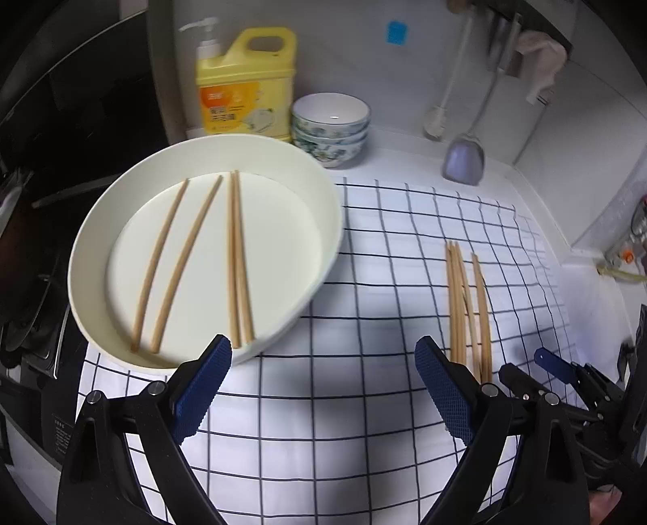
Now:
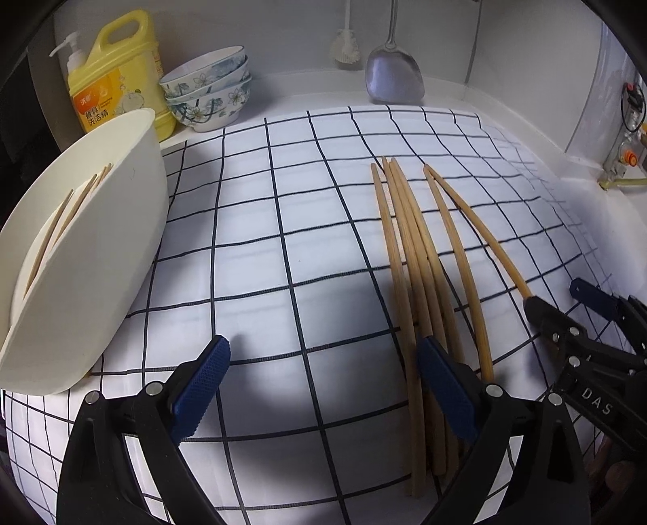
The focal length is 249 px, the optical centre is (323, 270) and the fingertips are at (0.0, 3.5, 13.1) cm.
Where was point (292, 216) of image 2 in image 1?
[399, 274]
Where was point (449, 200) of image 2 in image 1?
[481, 280]
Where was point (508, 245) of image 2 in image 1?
[507, 314]
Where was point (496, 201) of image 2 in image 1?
[508, 284]
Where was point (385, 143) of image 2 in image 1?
[452, 226]
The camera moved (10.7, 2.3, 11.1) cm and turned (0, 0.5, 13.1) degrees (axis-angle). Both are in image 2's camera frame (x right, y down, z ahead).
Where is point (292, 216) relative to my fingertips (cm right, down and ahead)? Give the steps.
In image 1: (399, 274)
Lens distortion: small
With the camera's turn undone = (399, 274) rotated by (0, -0.5, -13.1) degrees = (396, 257)
Disparity in x = 396 - 292 = 104 px
Pixels from centre = 396 - 323 = 73 px
Depth = (focal length · move right - pixels from centre · move ahead) / disparity = (249 · 10.7 - 73 · 11.1) / 104 = (2664.3 - 810.3) / 104 = 1854 / 104 = 17.8 cm
Right of the camera = (x - centre x) · depth / focal length = (292 - 323) · 17.8 / 249 = -2.2 cm
Down from the camera = (y - centre y) · depth / focal length = (216 - 270) · 17.8 / 249 = -3.9 cm
Offset = (right, down, depth) - fingertips = (-2.2, -3.9, 17.8) - (0.0, 3.5, 13.1) = (-2.2, -7.4, 4.7) cm
Would the fingertips close on that exact spot? no
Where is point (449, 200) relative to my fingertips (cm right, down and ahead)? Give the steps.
In image 1: (481, 280)
Lens distortion: too large to triangulate
Estimated depth ≈ 18.1 cm
Right of the camera ≈ 10.4 cm
Down from the camera ≈ -5.7 cm
Offset = (right, down, depth) - fingertips = (10.4, -5.7, 18.1) - (0.0, 3.5, 13.1) = (10.4, -9.2, 5.0) cm
Would the fingertips close on that exact spot? no
